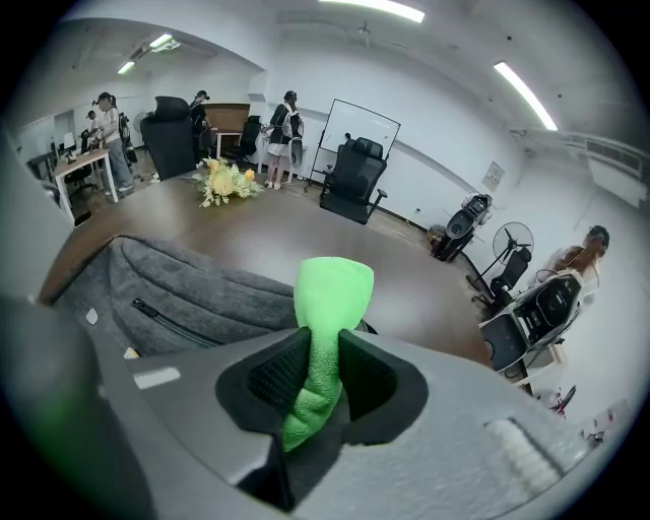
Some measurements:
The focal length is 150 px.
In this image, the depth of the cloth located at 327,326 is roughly 0.10 m.
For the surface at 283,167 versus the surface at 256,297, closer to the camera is the surface at 256,297.
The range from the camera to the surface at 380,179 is 2.87 m.
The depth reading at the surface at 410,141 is 2.27 m.
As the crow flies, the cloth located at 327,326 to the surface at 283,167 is 2.76 m.
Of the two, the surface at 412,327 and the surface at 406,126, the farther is the surface at 406,126.
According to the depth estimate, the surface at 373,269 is 0.36 m from the camera.
